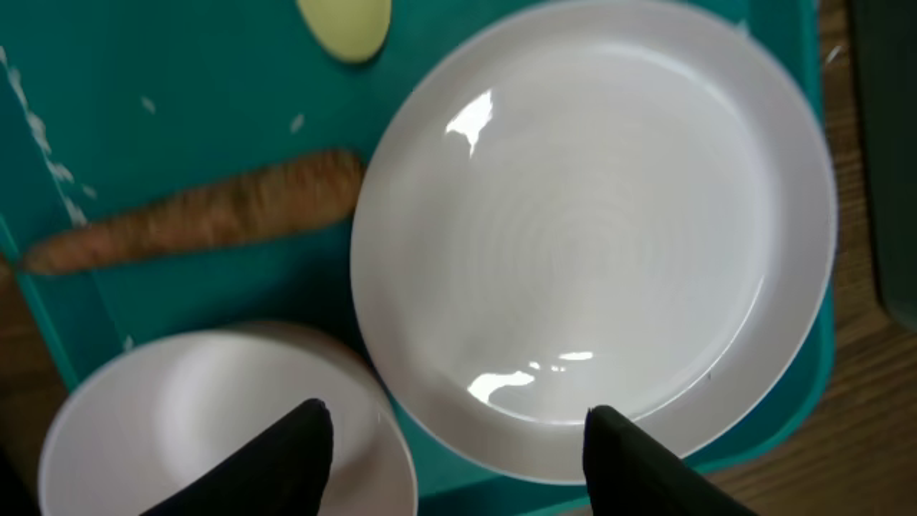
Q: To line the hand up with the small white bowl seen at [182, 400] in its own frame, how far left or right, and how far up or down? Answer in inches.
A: The in-plane displacement from the gripper axis to the small white bowl seen at [182, 400] amounts to 3.9 inches left and 1.9 inches down.
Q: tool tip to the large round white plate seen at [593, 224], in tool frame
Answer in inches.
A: 2.2 inches right, 0.1 inches up and 4.2 inches forward in the gripper frame.
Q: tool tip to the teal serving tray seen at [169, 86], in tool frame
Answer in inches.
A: 4.1 inches left, 2.2 inches up and 4.2 inches forward in the gripper frame.
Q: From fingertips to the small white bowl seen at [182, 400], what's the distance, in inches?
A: About 4.9 inches straight-line.
